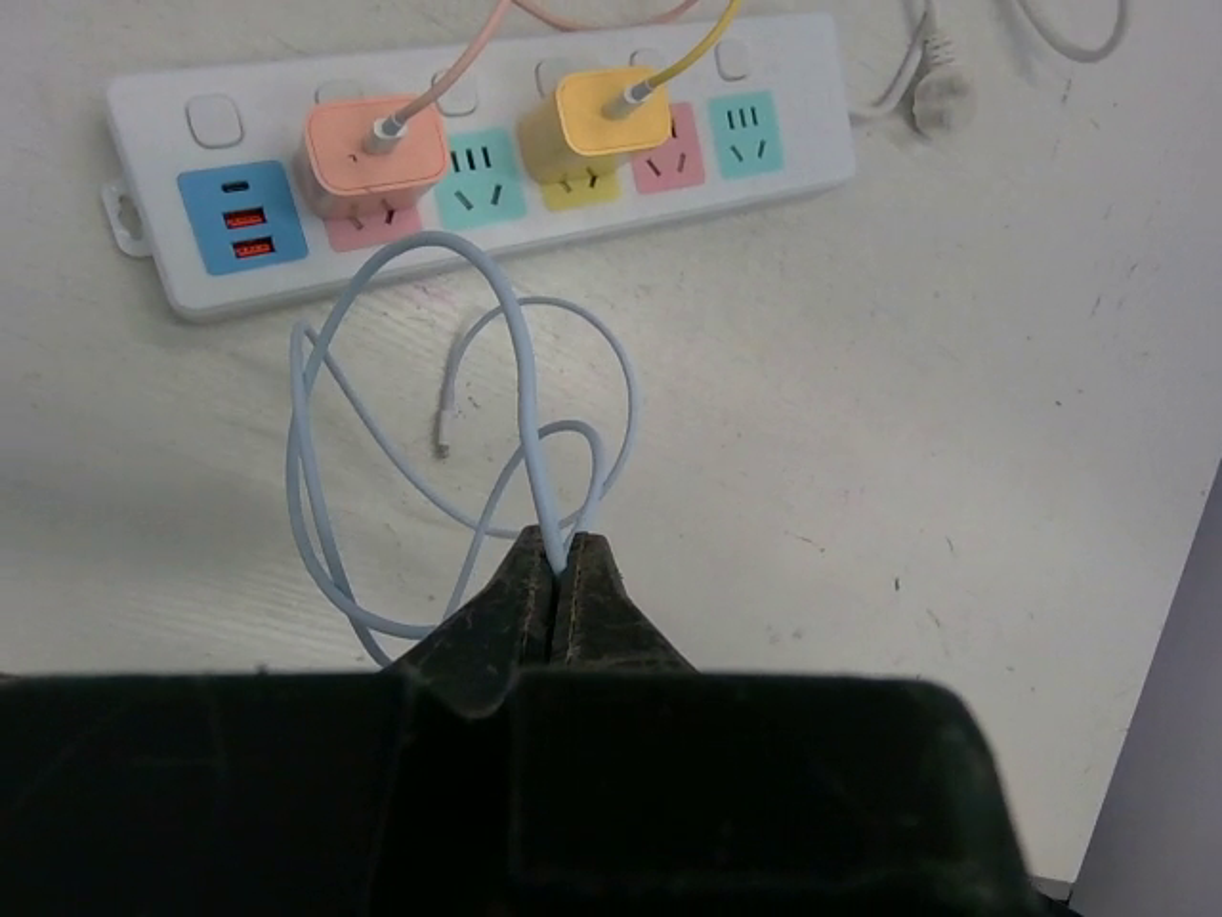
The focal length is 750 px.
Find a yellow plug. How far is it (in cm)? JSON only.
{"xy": [569, 138], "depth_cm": 25.5}
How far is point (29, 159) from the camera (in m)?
0.253
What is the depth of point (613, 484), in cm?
35.5
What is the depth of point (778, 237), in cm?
37.7
